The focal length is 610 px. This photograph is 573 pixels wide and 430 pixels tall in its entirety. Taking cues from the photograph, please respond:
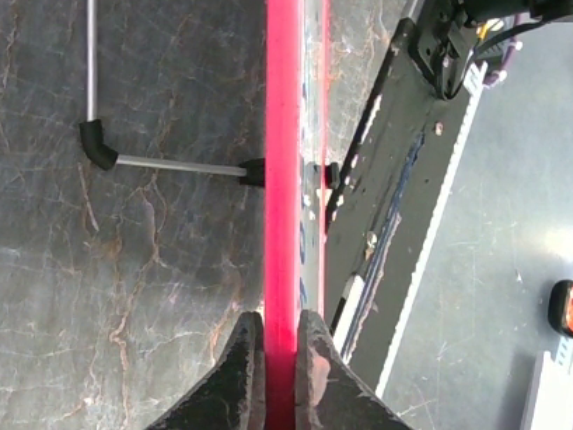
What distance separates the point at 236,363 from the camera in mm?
108

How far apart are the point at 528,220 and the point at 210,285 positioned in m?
0.449

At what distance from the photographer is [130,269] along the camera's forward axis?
0.320 meters

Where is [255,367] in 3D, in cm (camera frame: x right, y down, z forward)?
(-0.5, 2.7, 10.7)

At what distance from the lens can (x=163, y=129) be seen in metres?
0.333

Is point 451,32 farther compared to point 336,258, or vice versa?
point 451,32

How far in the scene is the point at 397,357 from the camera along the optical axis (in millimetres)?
494

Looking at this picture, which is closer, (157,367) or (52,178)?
(52,178)

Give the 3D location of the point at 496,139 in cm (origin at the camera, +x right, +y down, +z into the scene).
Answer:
(21.2, -7.6, 61.5)

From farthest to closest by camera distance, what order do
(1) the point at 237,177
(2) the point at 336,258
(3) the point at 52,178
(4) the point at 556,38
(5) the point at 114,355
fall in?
(4) the point at 556,38 > (2) the point at 336,258 > (1) the point at 237,177 > (5) the point at 114,355 > (3) the point at 52,178

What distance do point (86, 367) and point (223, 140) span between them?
5.90 inches

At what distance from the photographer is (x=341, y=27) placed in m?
0.440

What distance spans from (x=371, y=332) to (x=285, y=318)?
0.368 m

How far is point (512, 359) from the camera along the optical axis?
0.650m

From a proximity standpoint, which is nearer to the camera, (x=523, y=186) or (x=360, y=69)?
(x=360, y=69)

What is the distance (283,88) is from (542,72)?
2.183ft

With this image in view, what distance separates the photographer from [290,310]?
11.3cm

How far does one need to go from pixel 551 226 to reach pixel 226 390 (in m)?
0.703

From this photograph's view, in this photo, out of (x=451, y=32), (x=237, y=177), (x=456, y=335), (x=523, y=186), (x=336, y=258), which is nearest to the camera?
(x=237, y=177)

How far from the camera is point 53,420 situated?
0.949ft

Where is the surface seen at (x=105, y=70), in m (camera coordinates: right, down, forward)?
(-0.091, -0.072, 0.309)

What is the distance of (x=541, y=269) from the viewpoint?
0.704 metres

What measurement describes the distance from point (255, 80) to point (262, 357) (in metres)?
0.292
